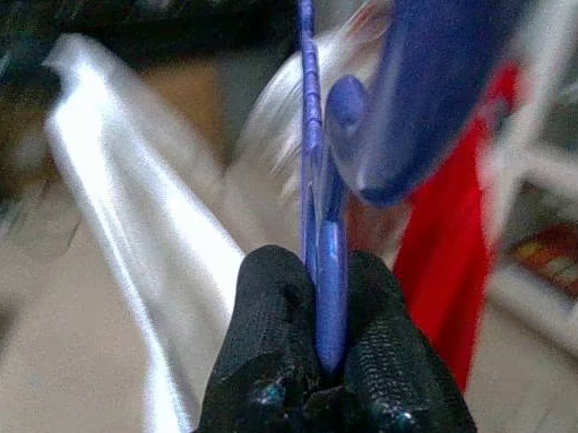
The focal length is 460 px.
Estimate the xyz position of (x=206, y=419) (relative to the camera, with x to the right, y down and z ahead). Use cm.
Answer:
(-1.1, 2.7, 5.9)

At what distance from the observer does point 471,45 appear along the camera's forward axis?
62 millimetres

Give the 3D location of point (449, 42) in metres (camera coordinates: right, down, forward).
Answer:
(0.021, -0.023, 0.063)

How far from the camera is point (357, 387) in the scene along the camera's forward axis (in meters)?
0.062

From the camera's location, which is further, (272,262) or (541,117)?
(541,117)

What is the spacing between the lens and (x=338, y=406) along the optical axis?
6.1 centimetres

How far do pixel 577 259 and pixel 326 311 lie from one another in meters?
1.225

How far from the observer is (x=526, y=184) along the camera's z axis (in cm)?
110.1

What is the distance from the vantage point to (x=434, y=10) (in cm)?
6.2

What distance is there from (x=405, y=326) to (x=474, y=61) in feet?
0.128

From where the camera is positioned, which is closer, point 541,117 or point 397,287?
point 397,287

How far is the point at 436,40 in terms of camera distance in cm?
6.3

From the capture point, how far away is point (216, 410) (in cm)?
5.9

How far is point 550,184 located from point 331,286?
1.142 metres

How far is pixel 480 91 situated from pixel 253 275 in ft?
0.149

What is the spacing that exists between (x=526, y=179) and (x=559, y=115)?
0.513ft

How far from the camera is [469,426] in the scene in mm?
60

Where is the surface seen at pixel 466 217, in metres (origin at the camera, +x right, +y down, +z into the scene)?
(0.155, 0.001, 0.405)

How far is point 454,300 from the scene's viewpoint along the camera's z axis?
16.83 inches

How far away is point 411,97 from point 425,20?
1.1 cm

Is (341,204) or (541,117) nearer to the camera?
(341,204)
